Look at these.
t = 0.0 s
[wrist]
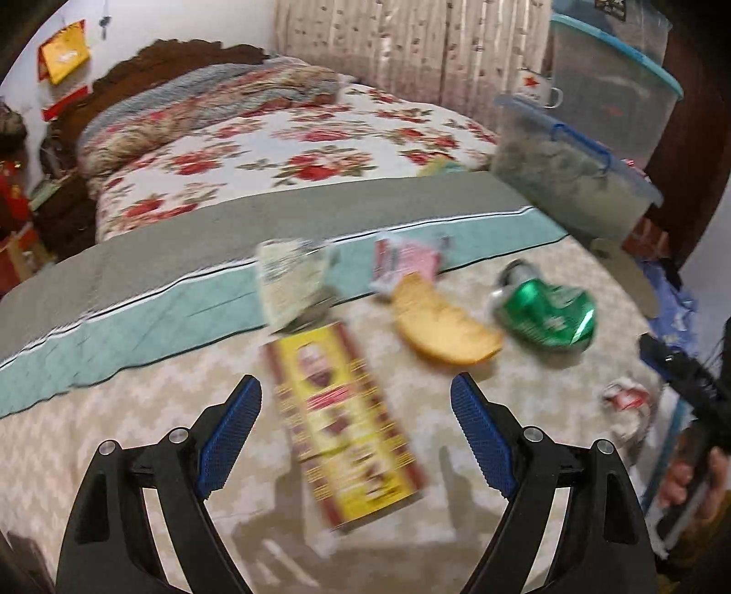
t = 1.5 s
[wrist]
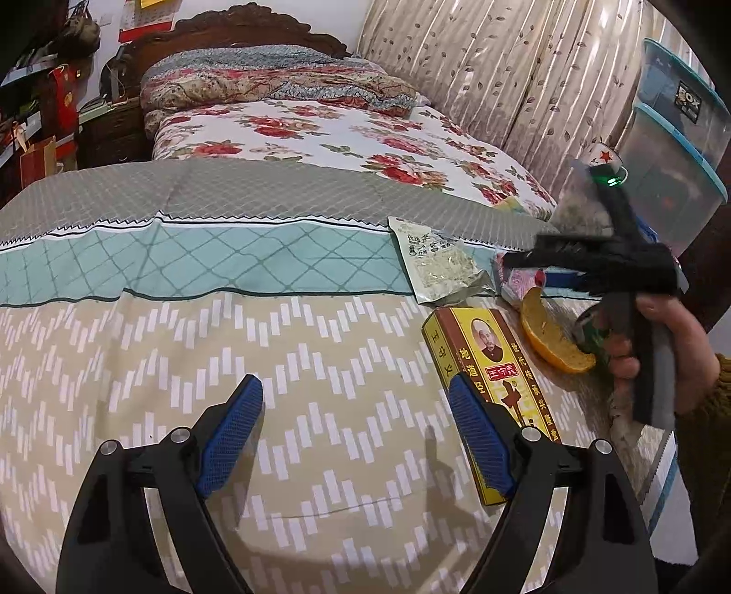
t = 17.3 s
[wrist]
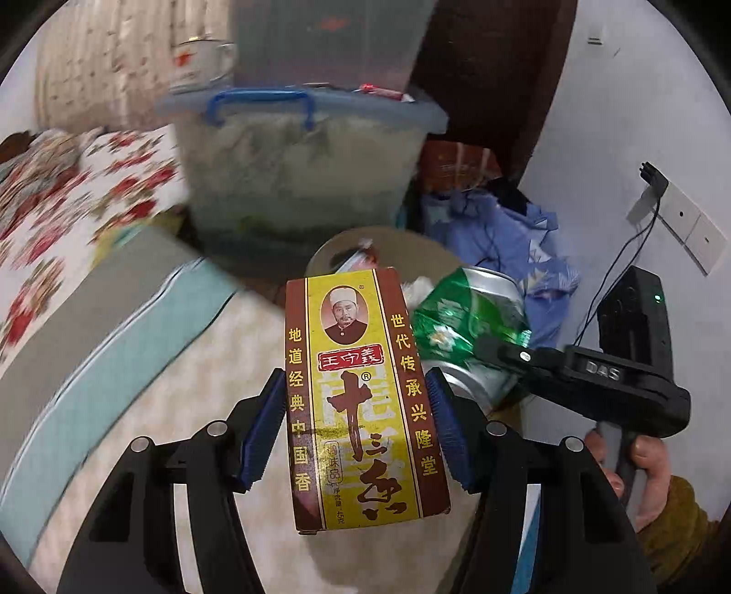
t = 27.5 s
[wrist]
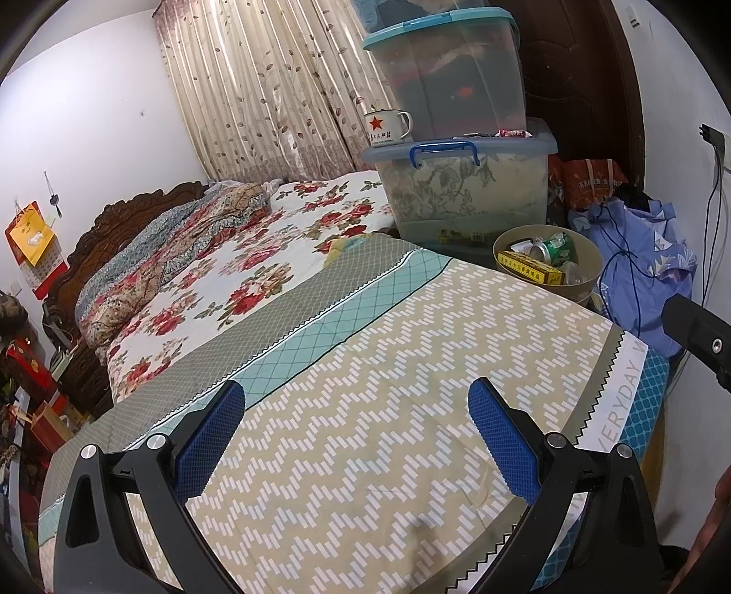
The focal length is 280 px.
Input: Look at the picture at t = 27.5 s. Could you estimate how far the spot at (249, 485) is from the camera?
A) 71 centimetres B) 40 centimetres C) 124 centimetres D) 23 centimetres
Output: D) 23 centimetres
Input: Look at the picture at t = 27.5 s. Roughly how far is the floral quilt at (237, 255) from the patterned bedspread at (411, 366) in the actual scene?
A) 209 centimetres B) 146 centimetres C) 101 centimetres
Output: C) 101 centimetres
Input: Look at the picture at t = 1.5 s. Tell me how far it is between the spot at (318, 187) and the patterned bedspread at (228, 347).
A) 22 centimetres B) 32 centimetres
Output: A) 22 centimetres
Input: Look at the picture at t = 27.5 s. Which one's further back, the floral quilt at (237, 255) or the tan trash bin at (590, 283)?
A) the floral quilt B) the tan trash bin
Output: A) the floral quilt
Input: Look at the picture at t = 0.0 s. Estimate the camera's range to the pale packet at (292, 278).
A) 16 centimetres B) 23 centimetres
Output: B) 23 centimetres
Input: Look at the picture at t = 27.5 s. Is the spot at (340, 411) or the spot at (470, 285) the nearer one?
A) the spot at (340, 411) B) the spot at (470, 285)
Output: A) the spot at (340, 411)
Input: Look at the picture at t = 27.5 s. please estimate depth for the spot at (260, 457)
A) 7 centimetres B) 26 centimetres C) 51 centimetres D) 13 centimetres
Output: B) 26 centimetres
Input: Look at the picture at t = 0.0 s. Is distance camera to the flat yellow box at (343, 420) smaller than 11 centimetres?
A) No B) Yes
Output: A) No
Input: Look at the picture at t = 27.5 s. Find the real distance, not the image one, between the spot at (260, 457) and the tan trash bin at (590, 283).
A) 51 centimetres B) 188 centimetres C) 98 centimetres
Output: A) 51 centimetres
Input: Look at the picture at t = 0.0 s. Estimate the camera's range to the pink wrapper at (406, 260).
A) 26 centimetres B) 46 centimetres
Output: A) 26 centimetres
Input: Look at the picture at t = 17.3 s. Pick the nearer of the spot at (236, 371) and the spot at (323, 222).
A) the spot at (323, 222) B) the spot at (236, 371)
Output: B) the spot at (236, 371)
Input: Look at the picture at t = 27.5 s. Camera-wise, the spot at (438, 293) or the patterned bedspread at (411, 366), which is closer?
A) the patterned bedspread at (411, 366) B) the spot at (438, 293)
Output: A) the patterned bedspread at (411, 366)
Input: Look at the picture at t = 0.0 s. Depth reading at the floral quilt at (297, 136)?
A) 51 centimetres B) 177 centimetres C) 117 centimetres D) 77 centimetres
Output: D) 77 centimetres
